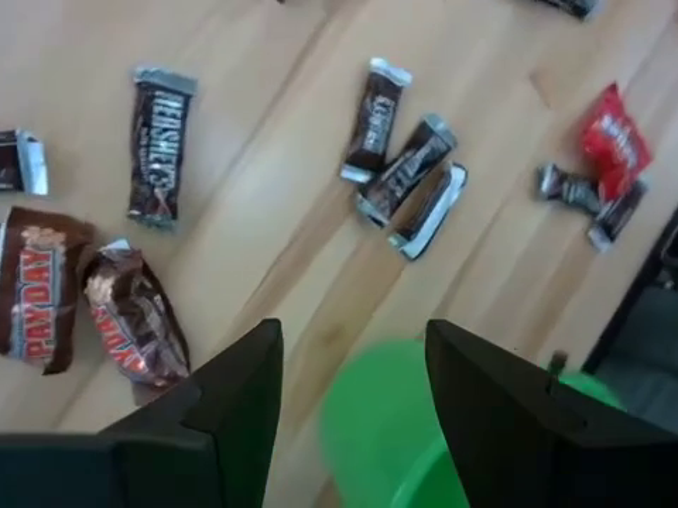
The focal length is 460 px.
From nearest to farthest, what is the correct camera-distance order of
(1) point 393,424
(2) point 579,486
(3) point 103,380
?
(2) point 579,486 < (1) point 393,424 < (3) point 103,380

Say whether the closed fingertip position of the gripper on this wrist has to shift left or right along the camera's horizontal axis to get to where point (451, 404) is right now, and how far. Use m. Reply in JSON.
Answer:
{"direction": "right", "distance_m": 0.018}

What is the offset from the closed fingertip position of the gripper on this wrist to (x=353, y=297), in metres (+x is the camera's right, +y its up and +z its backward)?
(0.006, -0.010, -0.209)

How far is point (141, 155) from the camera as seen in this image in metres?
0.24

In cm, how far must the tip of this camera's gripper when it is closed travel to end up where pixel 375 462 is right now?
13.8

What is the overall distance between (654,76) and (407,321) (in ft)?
1.01

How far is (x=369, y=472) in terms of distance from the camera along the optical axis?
22.0 centimetres

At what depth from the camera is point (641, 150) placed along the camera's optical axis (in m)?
0.41

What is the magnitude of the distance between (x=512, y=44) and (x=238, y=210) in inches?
9.22

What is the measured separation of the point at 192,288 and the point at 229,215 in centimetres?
4.9

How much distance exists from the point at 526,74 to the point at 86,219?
318 mm

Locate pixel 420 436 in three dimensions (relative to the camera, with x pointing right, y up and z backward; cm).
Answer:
(3.6, -8.1, -20.4)

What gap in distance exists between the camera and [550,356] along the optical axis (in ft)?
1.38

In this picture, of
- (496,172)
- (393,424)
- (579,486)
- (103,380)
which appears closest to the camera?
(579,486)

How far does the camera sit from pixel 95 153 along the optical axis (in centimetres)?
23.4

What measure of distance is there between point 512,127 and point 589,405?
32.2 centimetres

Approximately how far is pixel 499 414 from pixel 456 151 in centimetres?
28.4

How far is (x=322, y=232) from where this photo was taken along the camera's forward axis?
30.0 centimetres

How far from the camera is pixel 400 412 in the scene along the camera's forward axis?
0.23m

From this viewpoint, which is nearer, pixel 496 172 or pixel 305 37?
pixel 305 37

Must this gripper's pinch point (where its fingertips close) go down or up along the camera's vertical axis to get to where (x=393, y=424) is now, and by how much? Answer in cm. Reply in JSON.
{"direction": "down", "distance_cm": 6.5}

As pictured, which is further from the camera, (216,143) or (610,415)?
(216,143)

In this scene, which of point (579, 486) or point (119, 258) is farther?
point (119, 258)

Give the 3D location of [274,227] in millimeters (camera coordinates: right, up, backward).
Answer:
(-41, 16, -285)

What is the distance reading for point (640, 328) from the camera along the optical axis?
458mm

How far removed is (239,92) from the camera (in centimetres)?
26.1

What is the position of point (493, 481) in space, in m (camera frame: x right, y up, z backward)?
(0.026, -0.038, -0.076)
